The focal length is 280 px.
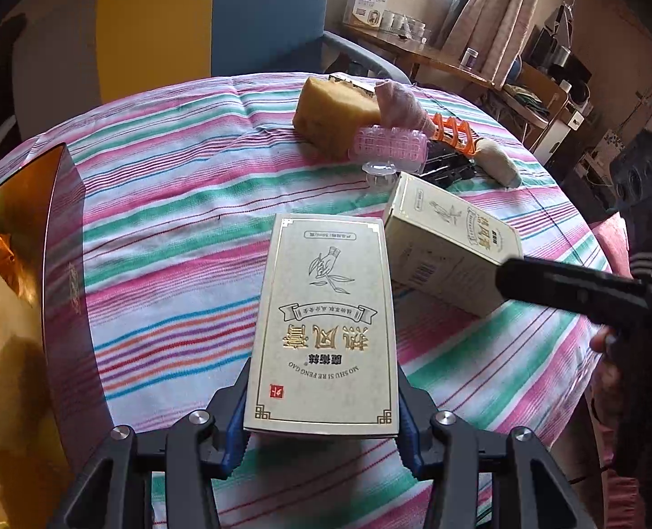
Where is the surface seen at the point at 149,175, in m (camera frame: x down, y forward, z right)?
(-0.081, 0.195, -0.150)

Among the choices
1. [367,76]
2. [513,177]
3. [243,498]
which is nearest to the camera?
[243,498]

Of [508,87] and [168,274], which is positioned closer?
[168,274]

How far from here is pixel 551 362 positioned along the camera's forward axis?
163 mm

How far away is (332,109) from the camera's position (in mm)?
214

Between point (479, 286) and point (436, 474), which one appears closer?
point (436, 474)

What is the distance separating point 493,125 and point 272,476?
0.659m

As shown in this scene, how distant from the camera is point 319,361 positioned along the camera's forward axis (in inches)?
3.48

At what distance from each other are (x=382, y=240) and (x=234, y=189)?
0.435 feet

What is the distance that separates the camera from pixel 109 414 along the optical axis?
9.5 cm

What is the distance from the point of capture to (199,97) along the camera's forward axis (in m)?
0.277

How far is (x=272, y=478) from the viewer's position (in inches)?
3.87

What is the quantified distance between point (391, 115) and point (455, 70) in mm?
865

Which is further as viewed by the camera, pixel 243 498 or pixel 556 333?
pixel 556 333

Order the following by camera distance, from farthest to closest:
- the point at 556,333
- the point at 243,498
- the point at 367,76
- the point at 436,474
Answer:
the point at 367,76, the point at 556,333, the point at 243,498, the point at 436,474

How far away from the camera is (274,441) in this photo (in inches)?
4.30

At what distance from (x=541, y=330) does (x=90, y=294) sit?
0.339 metres

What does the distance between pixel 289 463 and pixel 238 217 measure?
0.154m

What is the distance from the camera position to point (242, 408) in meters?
0.081

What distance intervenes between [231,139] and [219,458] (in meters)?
0.257

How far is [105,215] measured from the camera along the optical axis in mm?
163

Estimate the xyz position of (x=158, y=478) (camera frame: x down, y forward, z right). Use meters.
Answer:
(0.100, 0.084, -0.081)

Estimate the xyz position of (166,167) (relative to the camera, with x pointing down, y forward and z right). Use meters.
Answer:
(-0.087, 0.203, -0.137)
